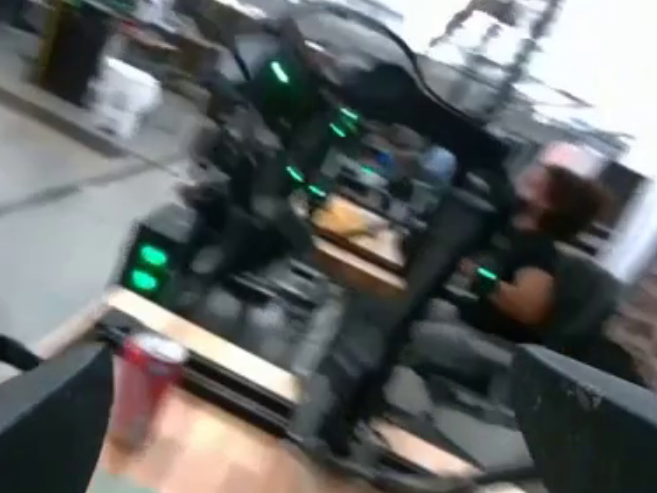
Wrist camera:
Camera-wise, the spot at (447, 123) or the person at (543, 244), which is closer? spot at (447, 123)
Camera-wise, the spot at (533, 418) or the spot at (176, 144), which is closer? spot at (533, 418)
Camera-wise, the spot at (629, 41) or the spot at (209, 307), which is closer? spot at (209, 307)
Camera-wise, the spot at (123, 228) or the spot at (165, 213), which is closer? spot at (165, 213)
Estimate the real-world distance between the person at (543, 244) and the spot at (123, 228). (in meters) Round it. 2.4
